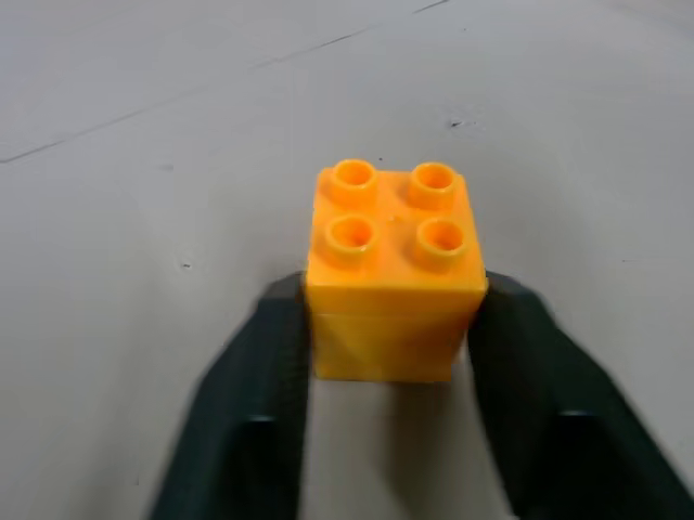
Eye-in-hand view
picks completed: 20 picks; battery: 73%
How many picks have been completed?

20 picks

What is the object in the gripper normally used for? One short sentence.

It is a toy building block, used for stacking and building things in play.

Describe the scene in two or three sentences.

Two dark gripper fingers reach in from the bottom of the view, with a yellow-orange toy brick between them. The brick has four round hollow studs on top. Behind it is a plain pale grey surface with a few scratches and small marks.

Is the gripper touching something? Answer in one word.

Yes

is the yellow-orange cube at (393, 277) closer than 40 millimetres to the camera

Nope.

